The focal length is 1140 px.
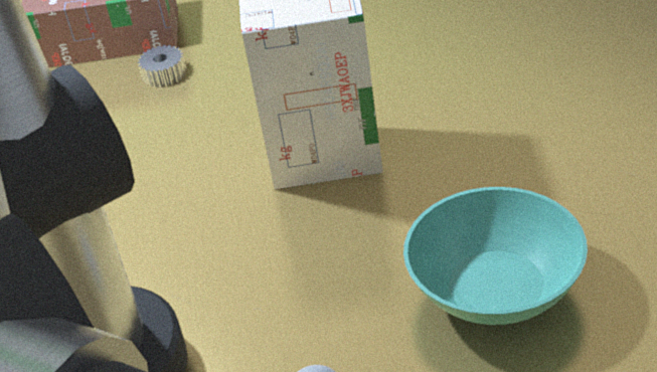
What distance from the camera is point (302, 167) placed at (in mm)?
937

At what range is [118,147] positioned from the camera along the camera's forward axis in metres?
0.675

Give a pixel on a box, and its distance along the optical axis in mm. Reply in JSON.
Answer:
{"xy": [102, 11], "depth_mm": 1099}

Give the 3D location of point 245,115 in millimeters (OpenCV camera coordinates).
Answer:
(-75, -64, 1035)

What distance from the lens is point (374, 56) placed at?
1.080 m

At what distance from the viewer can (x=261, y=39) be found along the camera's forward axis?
2.806ft

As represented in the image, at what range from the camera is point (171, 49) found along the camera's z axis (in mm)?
1098

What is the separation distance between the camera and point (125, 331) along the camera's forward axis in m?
0.765

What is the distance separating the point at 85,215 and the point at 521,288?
32.0 centimetres

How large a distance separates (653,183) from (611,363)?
19.1 centimetres

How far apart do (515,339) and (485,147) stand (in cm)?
21.6

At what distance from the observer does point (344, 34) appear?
0.859 m

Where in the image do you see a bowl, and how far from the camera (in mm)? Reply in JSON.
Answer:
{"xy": [495, 253], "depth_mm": 854}

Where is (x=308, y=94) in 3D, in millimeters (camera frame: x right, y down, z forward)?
(-16, -72, 891)

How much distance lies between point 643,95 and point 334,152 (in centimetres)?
27.9

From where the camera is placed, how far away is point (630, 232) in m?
0.859

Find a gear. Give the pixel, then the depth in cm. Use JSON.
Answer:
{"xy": [162, 66], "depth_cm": 107.7}
